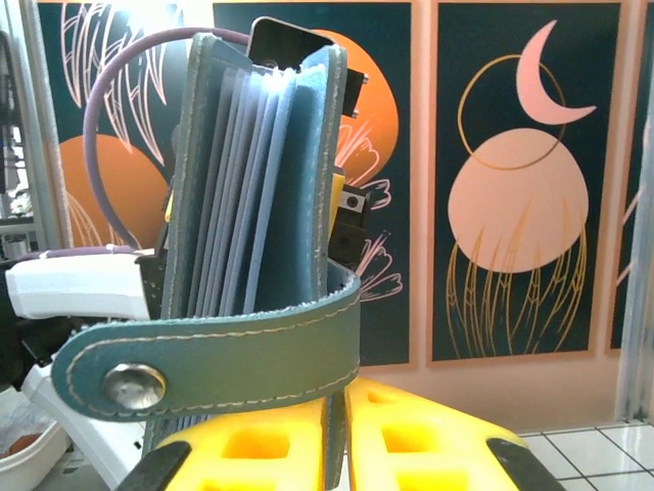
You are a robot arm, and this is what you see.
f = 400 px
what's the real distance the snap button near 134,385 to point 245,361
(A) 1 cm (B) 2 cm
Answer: (B)
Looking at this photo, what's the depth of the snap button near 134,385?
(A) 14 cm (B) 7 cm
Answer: (B)
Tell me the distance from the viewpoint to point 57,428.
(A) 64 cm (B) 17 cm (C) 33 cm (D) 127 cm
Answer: (A)
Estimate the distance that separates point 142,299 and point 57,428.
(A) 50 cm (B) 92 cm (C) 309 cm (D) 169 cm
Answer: (A)
